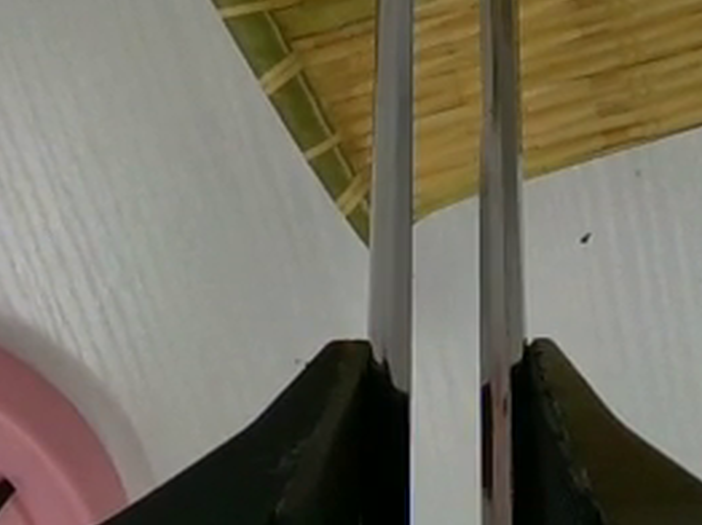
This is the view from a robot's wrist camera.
What depth does the camera see pixel (550, 140) at, in centimetres? Tell me briefly. Answer: Close to 21.1 centimeters.
Estimate depth: pixel (271, 175). Answer in centimetres. Tell me briefly. Answer: It's 24.4 centimeters away.
Find the depth of pixel (148, 370). Answer in centimetres. Tell me briefly. Answer: Somewhere near 26.2 centimeters.
Guess how far pixel (542, 223) is from the lens. Answer in centimetres. Tell me briefly. Answer: 24.2 centimeters.
What depth does the camera see pixel (170, 129) at, in centimetres? Tell me briefly. Answer: Depth: 24.3 centimeters.
